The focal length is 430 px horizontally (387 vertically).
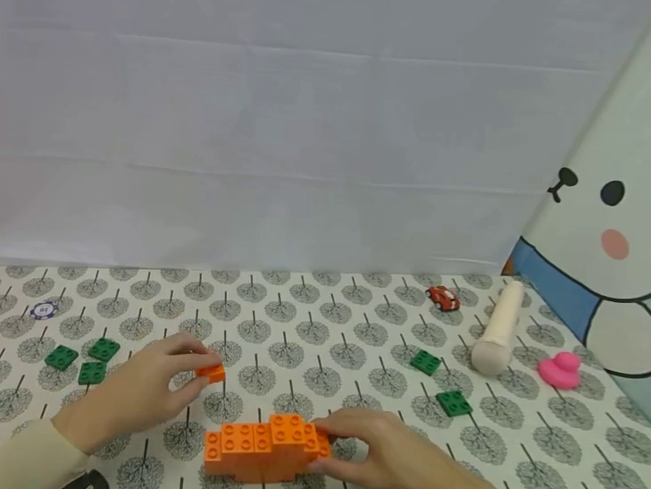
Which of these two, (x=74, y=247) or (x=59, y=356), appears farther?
(x=74, y=247)

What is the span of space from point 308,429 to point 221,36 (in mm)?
495

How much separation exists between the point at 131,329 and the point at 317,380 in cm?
27.7

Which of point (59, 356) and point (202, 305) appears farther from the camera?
point (202, 305)

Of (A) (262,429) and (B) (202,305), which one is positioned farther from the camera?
(B) (202,305)

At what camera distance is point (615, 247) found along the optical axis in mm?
689

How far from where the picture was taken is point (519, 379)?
65.4 centimetres

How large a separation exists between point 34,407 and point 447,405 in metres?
0.514

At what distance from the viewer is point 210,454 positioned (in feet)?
1.354

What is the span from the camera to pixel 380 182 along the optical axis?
2.267 ft

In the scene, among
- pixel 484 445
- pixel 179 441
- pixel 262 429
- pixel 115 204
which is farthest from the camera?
pixel 115 204

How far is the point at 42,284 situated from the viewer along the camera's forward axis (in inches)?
24.44

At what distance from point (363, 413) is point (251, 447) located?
11.8cm

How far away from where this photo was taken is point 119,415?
35.1 centimetres

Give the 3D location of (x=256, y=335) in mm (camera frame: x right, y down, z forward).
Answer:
(-103, 149, 624)

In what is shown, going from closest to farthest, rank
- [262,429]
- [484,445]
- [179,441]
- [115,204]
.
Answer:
[262,429]
[179,441]
[484,445]
[115,204]

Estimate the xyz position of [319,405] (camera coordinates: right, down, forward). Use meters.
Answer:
(-0.009, 0.225, 0.553)

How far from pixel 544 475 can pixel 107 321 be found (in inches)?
22.95

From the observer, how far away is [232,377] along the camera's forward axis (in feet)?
1.835

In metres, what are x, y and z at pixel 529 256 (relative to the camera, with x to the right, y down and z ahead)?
(0.345, 0.024, 0.841)

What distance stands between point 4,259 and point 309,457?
599 mm

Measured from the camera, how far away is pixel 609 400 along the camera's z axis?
2.130ft

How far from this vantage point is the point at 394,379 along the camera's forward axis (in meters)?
0.613
